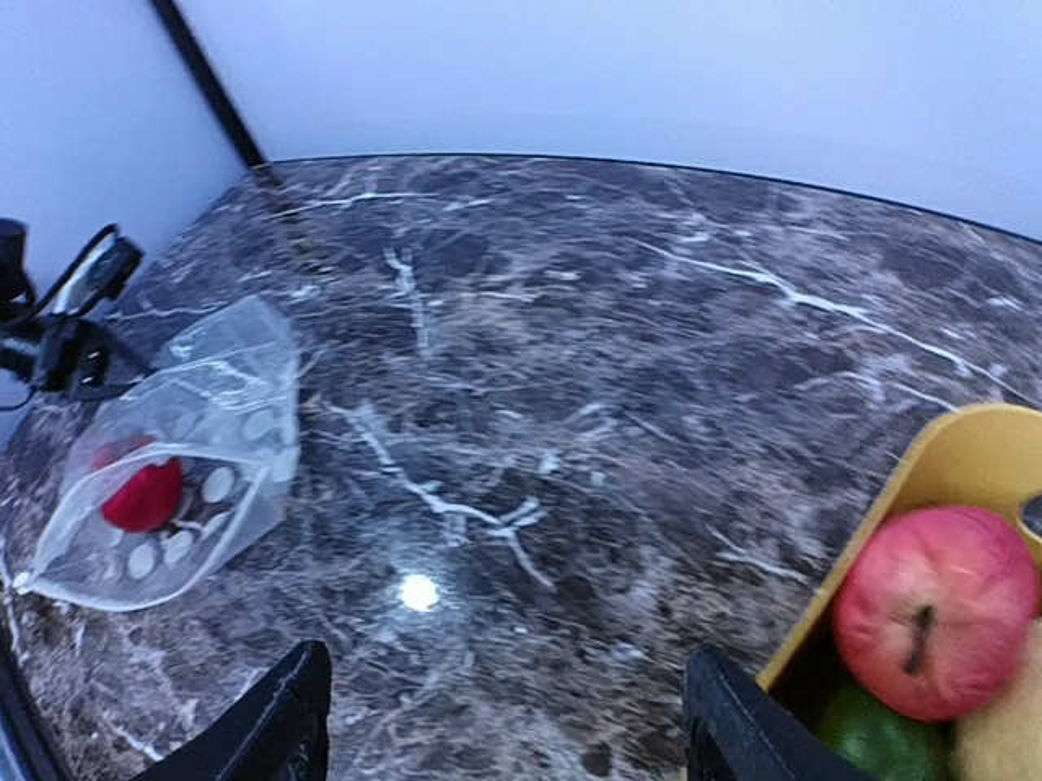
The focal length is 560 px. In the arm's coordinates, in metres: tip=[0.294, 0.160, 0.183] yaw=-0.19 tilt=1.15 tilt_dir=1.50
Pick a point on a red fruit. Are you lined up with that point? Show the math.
Red fruit: at (935, 609)
Spot straight below the gripper: (604, 732)
Error right in the picture: about 0.105 m
Error up in the picture: about 0.005 m
Picture right, in the arm's axes = (cos(yaw), sin(yaw)) = (cos(-0.19), sin(-0.19)) = (0.982, -0.189)
Picture up, in the arm's axes = (-sin(yaw), cos(yaw)) = (0.189, 0.982)
Move = error right * picture right + error up * picture up = 0.105 * (0.982, -0.189) + 0.005 * (0.189, 0.982) = (0.104, -0.015) m
New position = tip + move = (0.294, 0.160) + (0.104, -0.015) = (0.398, 0.145) m
Distance to move = sqrt(0.104^2 + (-0.015)^2) = 0.105 m
Lined up (within 0.02 m)? 0.105 >= 0.02, so no
